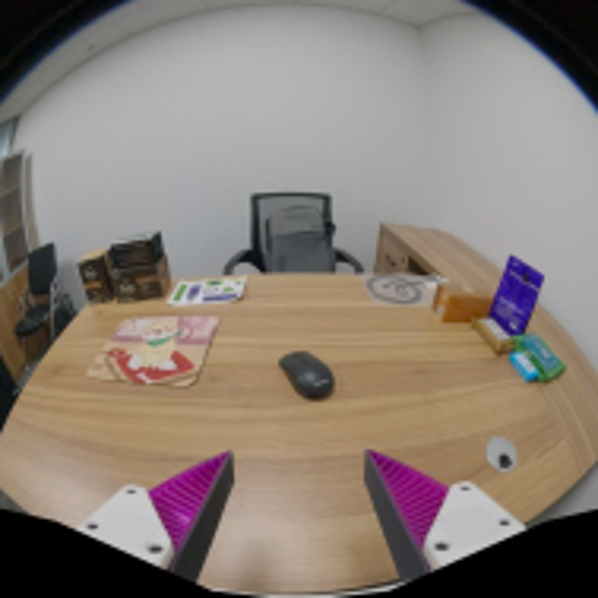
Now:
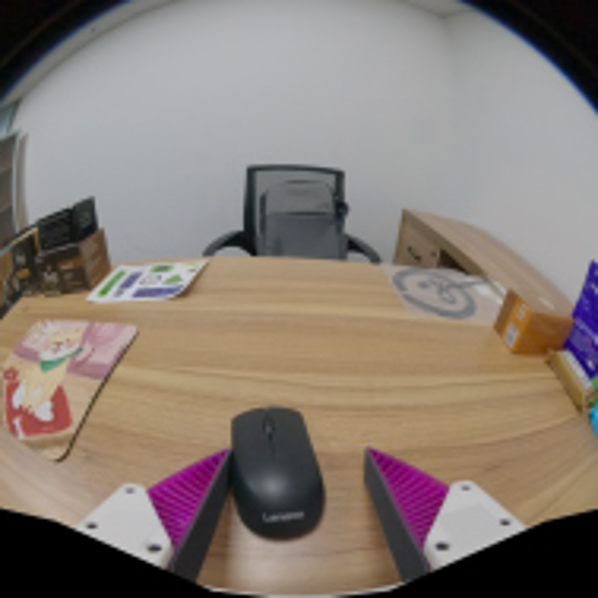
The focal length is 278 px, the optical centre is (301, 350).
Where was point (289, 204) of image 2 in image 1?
[288, 227]
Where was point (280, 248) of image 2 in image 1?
[283, 263]
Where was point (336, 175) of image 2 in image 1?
[325, 199]
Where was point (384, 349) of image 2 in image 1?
[359, 322]
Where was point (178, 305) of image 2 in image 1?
[238, 305]
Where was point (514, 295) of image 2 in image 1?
[440, 287]
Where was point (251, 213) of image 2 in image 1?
[257, 235]
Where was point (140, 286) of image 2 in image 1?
[205, 294]
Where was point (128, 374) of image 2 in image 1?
[223, 341]
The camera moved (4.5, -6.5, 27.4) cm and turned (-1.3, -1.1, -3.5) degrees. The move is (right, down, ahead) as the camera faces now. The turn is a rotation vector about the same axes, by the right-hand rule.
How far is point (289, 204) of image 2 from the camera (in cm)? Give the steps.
Match in image 1: (288, 227)
Lens distortion: too large to triangulate
Depth ≈ 94.1 cm
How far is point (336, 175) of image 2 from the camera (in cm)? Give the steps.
Match in image 1: (325, 199)
Lens distortion: too large to triangulate
Depth ≈ 100.4 cm
